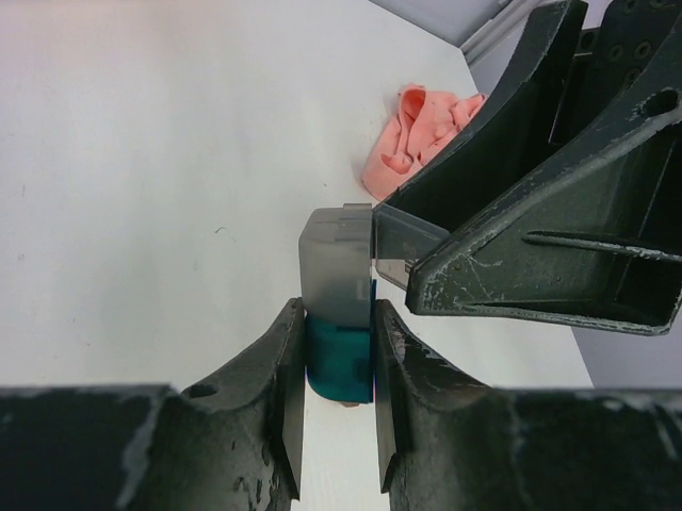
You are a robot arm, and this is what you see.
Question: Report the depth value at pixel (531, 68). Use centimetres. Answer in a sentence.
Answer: In camera coordinates, pixel (531, 68) has a depth of 14.9 centimetres.

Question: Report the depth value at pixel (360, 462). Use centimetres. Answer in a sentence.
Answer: In camera coordinates, pixel (360, 462) has a depth of 31.3 centimetres.

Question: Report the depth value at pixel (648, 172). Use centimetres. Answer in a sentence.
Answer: In camera coordinates, pixel (648, 172) has a depth of 11.7 centimetres.

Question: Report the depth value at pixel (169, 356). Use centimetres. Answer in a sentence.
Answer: In camera coordinates, pixel (169, 356) has a depth of 26.3 centimetres.

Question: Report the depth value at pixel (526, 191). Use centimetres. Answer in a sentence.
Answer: In camera coordinates, pixel (526, 191) has a depth of 11.0 centimetres.

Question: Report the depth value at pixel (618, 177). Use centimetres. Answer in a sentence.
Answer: In camera coordinates, pixel (618, 177) has a depth of 11.4 centimetres.

